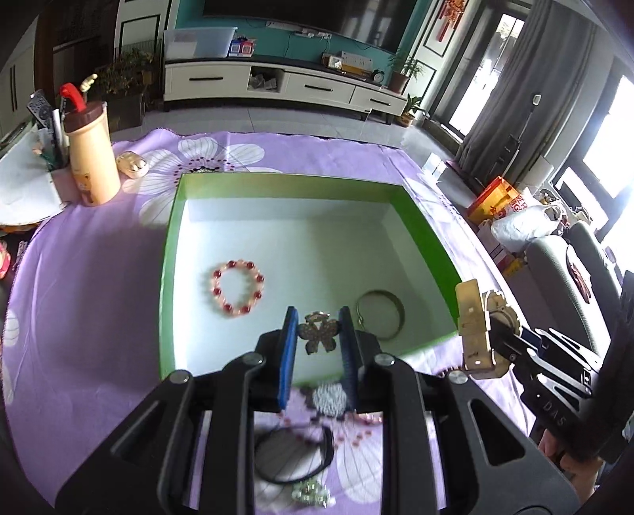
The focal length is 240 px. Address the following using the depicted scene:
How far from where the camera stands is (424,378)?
0.068m

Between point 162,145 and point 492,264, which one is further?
point 492,264

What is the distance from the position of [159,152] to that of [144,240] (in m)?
0.209

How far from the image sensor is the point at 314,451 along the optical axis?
15.9cm

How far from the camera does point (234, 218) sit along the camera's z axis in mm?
287

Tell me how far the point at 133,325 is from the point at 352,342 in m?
0.214

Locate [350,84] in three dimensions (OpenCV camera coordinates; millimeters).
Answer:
(275, -1351, 1624)

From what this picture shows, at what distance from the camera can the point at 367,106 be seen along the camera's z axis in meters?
1.852

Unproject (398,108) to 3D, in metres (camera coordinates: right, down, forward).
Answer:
(0.789, -1.371, 1.963)

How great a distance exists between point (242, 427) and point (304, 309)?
0.657 ft

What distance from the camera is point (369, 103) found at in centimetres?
183.5

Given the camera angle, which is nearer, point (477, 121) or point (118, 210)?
point (118, 210)

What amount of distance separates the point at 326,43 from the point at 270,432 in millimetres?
2330

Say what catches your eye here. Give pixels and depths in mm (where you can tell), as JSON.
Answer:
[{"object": "sparkly clip", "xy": [313, 493]}, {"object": "metal bangle", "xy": [380, 319]}, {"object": "green box", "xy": [171, 246], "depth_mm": 178}, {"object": "black hair tie", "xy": [293, 456]}, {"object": "butterfly hair clip", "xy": [319, 332], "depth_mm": 113}, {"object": "cream bottle", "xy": [93, 155]}]

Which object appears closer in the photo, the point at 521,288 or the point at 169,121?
the point at 521,288

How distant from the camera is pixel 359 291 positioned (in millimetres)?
277

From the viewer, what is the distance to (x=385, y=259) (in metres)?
0.320

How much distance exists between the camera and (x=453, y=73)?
193.0 cm
